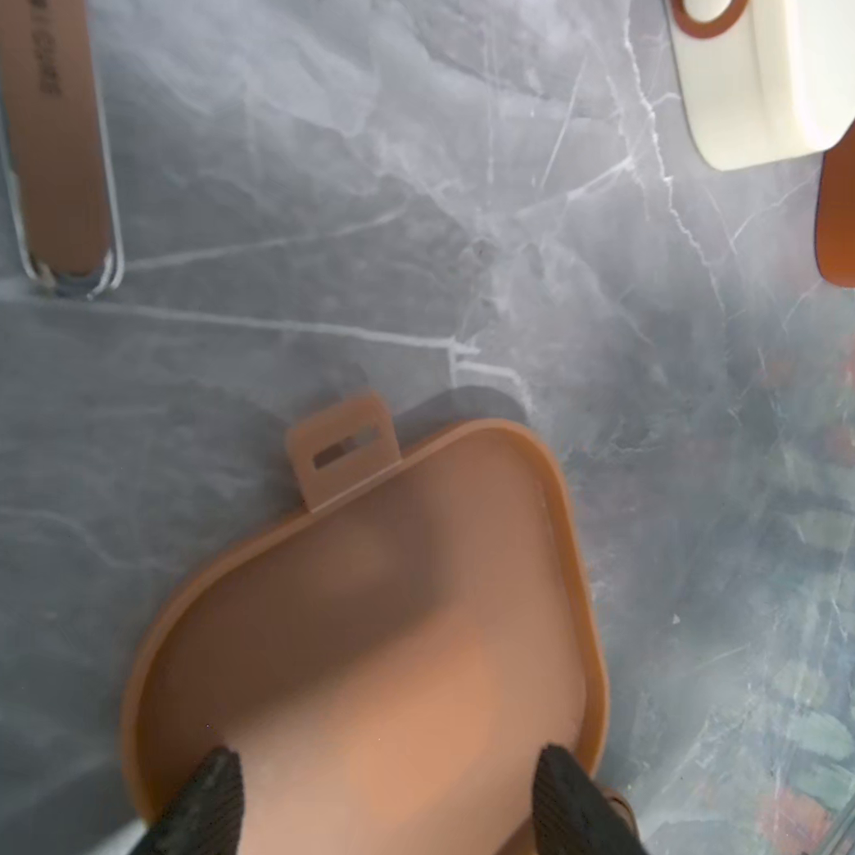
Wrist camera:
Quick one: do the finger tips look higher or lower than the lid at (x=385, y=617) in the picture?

lower

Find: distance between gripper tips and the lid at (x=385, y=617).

2.8 cm

